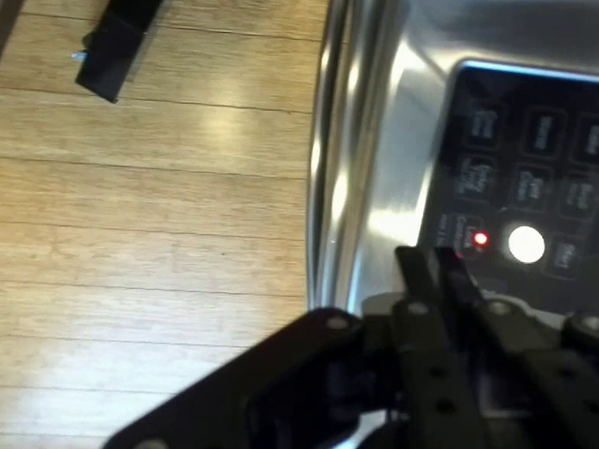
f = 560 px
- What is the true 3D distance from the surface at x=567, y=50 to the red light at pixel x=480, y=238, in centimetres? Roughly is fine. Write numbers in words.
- Eight centimetres.
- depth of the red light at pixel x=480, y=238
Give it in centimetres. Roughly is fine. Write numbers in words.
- Twenty-five centimetres.
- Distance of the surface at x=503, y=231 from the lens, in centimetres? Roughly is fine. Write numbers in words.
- Twenty-four centimetres.
